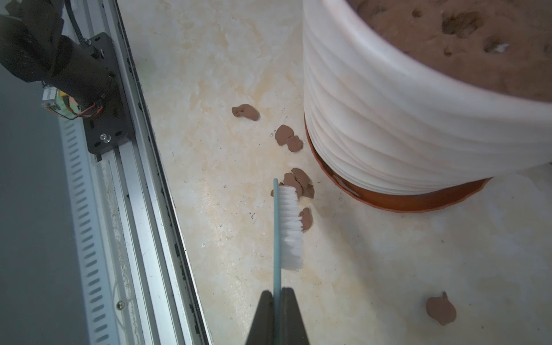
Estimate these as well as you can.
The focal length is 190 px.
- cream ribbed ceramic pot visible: true
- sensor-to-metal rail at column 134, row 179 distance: 0.276 m
